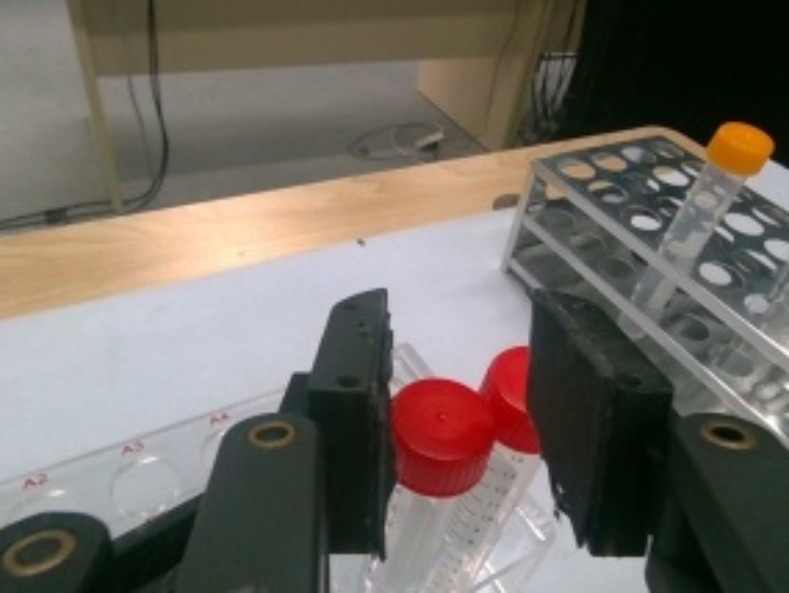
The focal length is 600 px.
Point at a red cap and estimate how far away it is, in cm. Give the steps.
Location: (441, 422)
Endpoints: (436, 377), (449, 493)
Size in pixels = √((449 - 436)² + (493 - 377)²) = 117 px
Real size ≈ 2.0 cm
Depth = focal length · real size / size in pixels = 600 · 2.0 / 117 = 10.3 cm
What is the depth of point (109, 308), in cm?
29.8
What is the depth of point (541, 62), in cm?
177.2
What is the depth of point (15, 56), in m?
2.131
